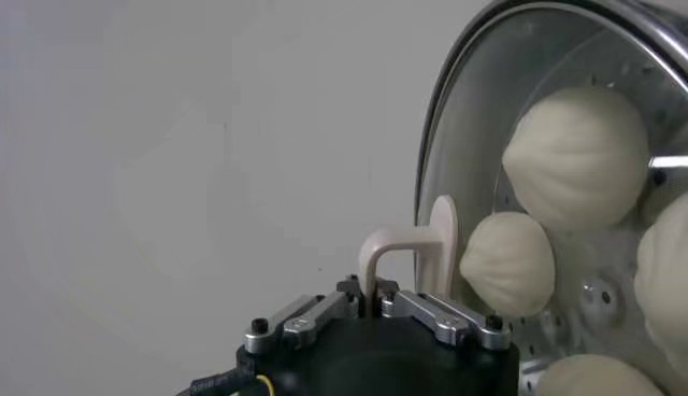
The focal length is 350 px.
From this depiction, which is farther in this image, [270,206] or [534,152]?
[270,206]

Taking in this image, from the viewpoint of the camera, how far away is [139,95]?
0.519 meters

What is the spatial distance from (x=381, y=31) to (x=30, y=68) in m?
0.517

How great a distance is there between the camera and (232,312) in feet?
1.805

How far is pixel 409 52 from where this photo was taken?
531 mm

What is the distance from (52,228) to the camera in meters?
0.534

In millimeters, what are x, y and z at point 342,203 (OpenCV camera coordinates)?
(-8, 4, 544)

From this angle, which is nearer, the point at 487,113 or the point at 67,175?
the point at 487,113

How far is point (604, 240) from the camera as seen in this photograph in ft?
0.634

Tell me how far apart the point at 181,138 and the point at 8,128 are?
255 millimetres

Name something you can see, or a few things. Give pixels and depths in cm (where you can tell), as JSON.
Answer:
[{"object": "clear glass cover", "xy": [473, 140]}, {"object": "baozi", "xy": [581, 156], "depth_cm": 17.7}]

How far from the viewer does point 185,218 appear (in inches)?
21.14

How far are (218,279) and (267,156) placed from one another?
204mm

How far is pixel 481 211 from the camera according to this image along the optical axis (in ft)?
1.038

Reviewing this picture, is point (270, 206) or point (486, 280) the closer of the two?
point (486, 280)

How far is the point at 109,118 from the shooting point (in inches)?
20.52

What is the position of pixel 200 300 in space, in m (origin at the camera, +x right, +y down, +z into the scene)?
(-0.229, 0.154, 0.547)

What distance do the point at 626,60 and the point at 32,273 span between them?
0.746 meters
